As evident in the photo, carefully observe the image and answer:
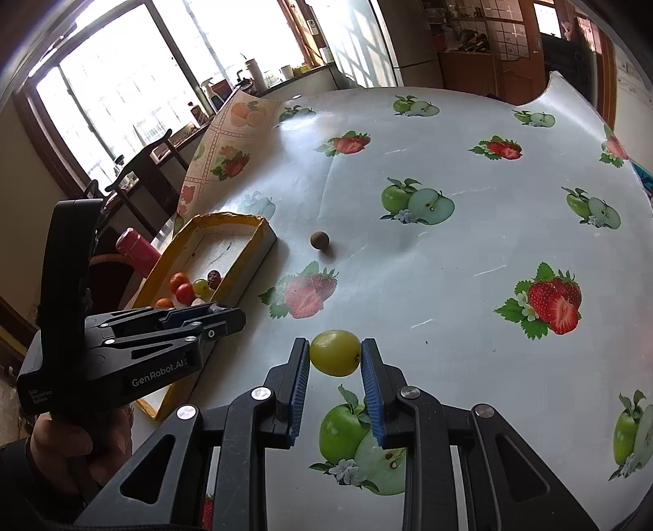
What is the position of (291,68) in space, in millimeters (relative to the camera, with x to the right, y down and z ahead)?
(-276, -1411, 1199)

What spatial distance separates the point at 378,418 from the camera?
0.241ft

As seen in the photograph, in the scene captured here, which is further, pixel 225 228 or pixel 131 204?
pixel 131 204

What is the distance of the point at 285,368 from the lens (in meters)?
0.096

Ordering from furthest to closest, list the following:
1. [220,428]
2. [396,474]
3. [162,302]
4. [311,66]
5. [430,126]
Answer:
[311,66], [430,126], [162,302], [396,474], [220,428]

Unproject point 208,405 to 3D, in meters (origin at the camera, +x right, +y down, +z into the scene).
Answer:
(-0.136, 0.136, 0.226)

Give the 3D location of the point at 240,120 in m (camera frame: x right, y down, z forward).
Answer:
(-0.218, -0.377, 0.471)

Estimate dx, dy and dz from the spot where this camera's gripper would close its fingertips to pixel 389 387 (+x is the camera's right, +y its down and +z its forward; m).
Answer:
(0.019, 0.001, -0.048)

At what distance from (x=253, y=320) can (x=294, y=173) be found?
249mm

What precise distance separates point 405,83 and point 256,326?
5.243 feet

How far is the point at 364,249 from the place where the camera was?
28.3 centimetres

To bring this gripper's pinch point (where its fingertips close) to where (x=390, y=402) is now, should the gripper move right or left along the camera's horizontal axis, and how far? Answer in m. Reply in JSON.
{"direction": "right", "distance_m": 0.017}

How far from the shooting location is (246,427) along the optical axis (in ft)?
0.201

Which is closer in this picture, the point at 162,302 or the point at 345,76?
the point at 162,302

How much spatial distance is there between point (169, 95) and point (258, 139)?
4.011 feet

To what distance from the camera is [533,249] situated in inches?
7.74

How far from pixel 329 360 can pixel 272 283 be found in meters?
0.203

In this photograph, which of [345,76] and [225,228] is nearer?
[225,228]

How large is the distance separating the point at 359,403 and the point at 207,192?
504 mm

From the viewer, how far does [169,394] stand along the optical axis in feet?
0.686

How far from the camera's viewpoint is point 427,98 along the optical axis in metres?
0.387

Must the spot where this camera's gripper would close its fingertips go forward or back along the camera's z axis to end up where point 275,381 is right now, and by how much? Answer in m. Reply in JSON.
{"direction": "back", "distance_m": 0.041}

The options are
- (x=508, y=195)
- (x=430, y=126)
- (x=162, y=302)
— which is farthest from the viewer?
(x=430, y=126)

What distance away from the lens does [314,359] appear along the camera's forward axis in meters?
0.122

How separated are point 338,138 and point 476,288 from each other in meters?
0.340

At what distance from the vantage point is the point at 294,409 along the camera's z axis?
3.10 inches

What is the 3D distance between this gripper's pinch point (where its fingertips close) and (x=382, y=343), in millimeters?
94
